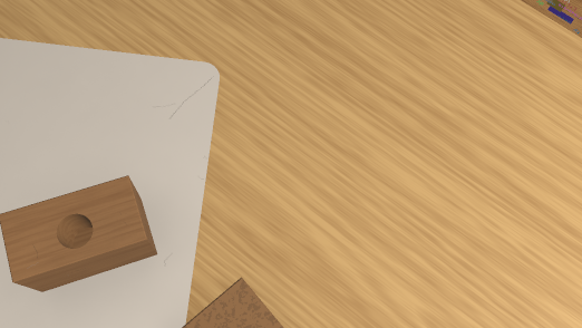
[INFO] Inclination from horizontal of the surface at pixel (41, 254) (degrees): 0 deg
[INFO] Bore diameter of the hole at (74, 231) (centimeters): 1.8 centimetres
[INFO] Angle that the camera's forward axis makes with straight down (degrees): 22 deg
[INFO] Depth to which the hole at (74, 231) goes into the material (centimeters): 3.0 centimetres
